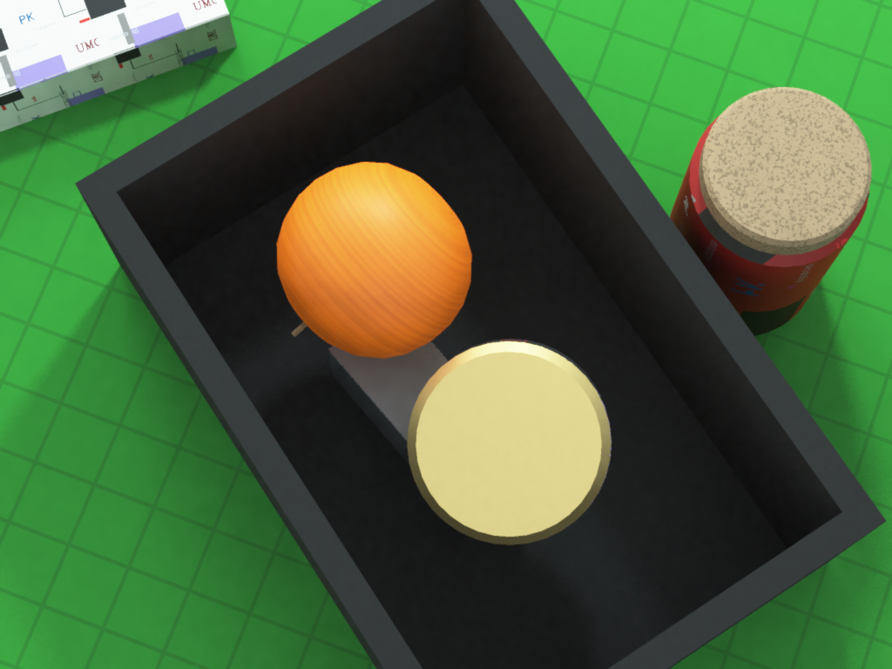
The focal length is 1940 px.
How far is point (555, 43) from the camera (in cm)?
95.5
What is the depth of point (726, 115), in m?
0.795
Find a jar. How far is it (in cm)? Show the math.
Pixel: (773, 199)
Endpoints: (713, 277), (833, 103)
Span in the image = sqrt((833 - 713)^2 + (277 - 103)^2) = 211 px
True span: about 9.2 cm
Depth = focal length * true span / span in the image = 1940 * 9.2 / 211 = 84.6 cm
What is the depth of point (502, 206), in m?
0.930
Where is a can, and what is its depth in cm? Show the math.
Pixel: (510, 442)
Endpoints: (437, 514), (582, 369)
Span in the image = sqrt((582 - 437)^2 + (514 - 369)^2) = 205 px
True span: about 8.5 cm
Depth = focal length * true span / span in the image = 1940 * 8.5 / 205 = 80.4 cm
